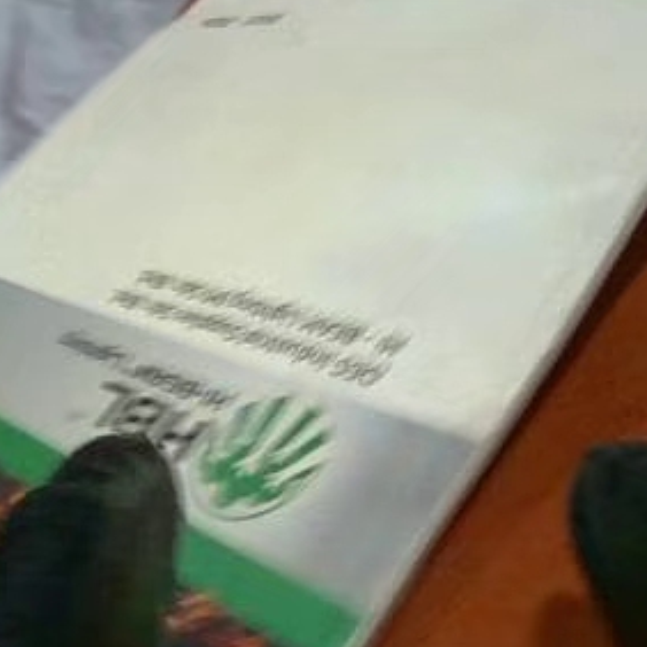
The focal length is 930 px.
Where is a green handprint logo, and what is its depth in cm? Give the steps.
Pixel: (264, 453)
Edges: (211, 509), (313, 407)
Apparent size = √((313 − 211)² + (509 − 407)²) = 144 px
True size ≈ 2.5 cm
Distance from the camera = focal length × true size ÷ apparent size = 930 × 2.5 ÷ 144 = 16.1 cm
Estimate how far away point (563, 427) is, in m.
0.155
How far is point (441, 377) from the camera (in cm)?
15.5
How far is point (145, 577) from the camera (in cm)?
8.7
